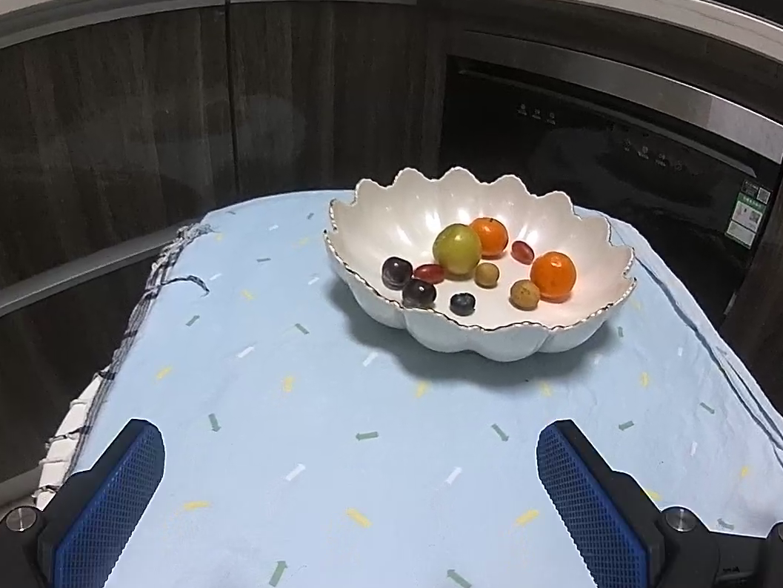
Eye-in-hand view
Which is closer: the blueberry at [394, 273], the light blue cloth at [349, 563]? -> The light blue cloth.
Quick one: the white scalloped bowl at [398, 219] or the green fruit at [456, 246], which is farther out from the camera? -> The white scalloped bowl.
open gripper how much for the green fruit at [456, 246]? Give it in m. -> 0.05m.
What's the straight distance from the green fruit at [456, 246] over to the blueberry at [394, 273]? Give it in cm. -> 6cm.
